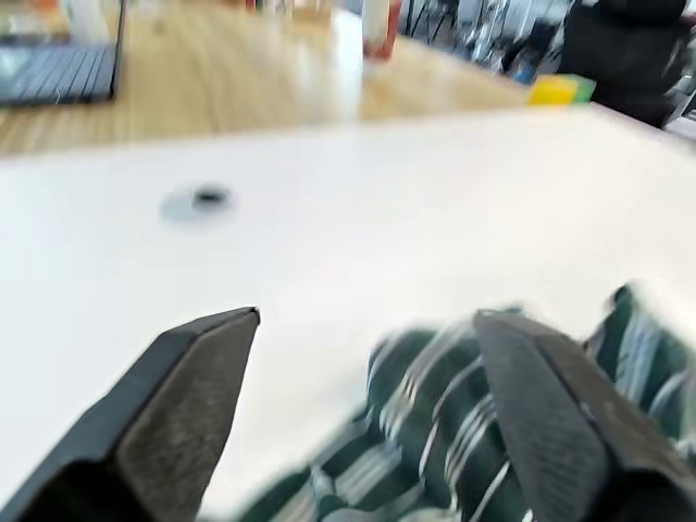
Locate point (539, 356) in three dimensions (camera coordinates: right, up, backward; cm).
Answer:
(3.7, -1.5, -6.7)

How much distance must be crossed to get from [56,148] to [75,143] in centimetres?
1.7

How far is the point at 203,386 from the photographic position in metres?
0.068

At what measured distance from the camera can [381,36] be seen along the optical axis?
0.651 m

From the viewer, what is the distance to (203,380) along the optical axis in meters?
0.069

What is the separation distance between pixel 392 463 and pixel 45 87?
55.3cm

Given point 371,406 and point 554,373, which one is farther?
point 371,406

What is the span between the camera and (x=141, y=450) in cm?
5.2

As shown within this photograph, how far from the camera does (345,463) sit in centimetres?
14.0

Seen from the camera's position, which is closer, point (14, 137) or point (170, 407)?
point (170, 407)

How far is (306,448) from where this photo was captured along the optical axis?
14.3cm

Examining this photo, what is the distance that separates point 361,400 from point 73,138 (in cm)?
37.9

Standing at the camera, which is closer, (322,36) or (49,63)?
(49,63)

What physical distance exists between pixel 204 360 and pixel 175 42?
0.727 meters

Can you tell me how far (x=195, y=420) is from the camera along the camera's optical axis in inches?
2.56

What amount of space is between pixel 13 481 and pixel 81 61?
0.571 m

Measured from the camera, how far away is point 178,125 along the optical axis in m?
0.359

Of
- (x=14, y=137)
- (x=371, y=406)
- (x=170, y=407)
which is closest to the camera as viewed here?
(x=170, y=407)

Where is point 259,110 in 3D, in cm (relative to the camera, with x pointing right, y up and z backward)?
(-12.0, 21.5, -41.0)

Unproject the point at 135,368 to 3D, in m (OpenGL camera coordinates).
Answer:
(-0.042, -0.016, -0.062)

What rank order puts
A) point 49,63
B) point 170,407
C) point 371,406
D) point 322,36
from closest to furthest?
1. point 170,407
2. point 371,406
3. point 49,63
4. point 322,36

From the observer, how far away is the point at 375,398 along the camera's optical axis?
15.8cm
